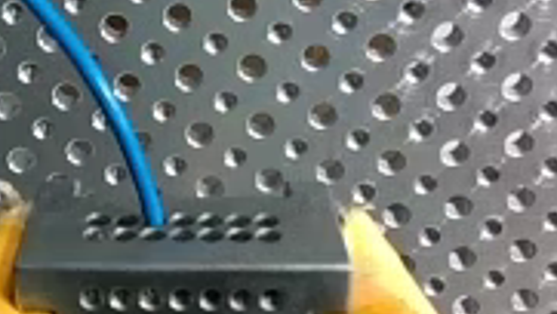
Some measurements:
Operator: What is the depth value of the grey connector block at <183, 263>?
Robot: I'd estimate 12.0 centimetres.
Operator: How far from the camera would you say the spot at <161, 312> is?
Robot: That's 12.1 centimetres.
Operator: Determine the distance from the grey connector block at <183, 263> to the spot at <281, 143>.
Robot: Roughly 18.4 centimetres.
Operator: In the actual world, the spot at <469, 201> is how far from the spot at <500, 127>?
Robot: About 2.8 centimetres, straight-line.
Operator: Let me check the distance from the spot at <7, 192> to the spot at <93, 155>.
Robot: It's about 3.3 centimetres.
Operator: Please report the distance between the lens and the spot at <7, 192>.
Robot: 30.4 centimetres, roughly.
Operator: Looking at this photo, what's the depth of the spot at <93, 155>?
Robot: About 30.0 centimetres from the camera.
